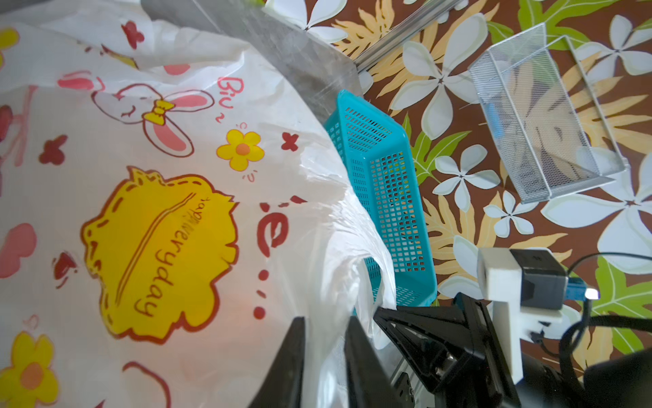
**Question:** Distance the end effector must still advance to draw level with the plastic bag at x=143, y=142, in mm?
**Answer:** Measured along the approach axis, the fingertips are short of the plastic bag at x=143, y=142 by 101 mm.

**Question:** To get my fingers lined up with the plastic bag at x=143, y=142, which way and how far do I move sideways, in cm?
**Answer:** For the fingers to line up with the plastic bag at x=143, y=142, the hand should shift 12.9 cm to the left.

